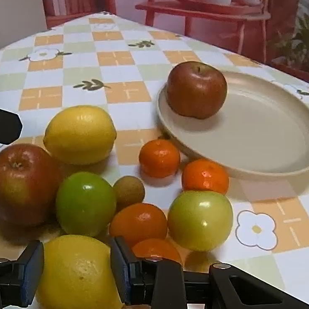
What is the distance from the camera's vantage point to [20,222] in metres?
0.207

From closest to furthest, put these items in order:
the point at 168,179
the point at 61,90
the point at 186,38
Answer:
the point at 168,179 → the point at 61,90 → the point at 186,38

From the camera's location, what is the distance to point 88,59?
472 mm

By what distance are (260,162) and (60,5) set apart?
0.773 meters

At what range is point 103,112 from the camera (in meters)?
0.275

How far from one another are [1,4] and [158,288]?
4.185 feet

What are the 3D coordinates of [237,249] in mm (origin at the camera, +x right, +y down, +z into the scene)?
(68, 72, 231)

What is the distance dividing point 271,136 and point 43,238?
0.857 ft

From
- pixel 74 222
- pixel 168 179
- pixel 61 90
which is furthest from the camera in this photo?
pixel 61 90

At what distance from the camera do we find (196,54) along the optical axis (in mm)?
509

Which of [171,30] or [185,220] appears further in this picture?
[171,30]

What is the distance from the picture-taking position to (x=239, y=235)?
241 mm

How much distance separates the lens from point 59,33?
22.27 inches

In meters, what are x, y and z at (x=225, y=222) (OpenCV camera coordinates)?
(0.050, 0.045, 0.207)

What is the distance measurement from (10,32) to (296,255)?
1255 mm

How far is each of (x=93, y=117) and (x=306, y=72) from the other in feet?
3.637

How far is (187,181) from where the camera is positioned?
0.250 m

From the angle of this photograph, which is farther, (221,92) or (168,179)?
(221,92)

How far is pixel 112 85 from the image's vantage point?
40.9 cm

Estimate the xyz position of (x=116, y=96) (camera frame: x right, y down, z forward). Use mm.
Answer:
(-46, -72, 385)

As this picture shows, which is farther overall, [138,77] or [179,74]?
[138,77]

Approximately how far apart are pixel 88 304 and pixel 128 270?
0.039 meters

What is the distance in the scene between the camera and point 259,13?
0.937 meters
